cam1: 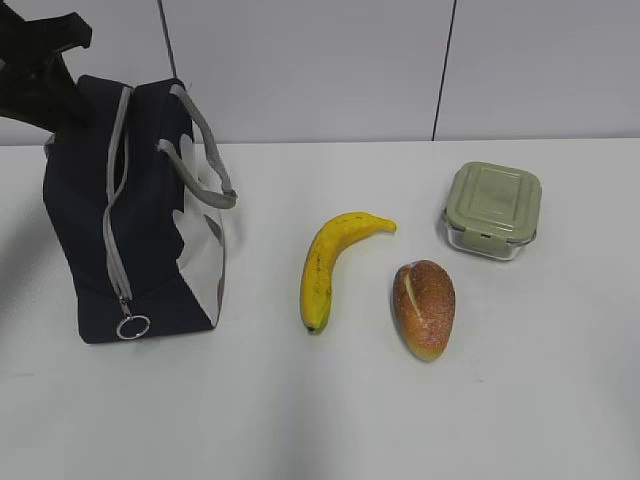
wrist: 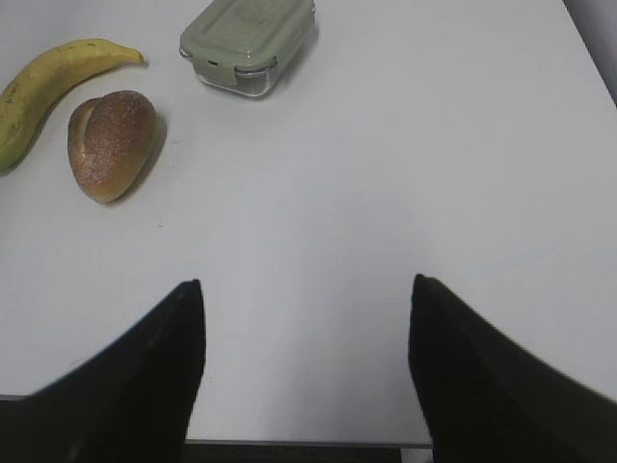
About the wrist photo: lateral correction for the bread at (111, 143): Left.
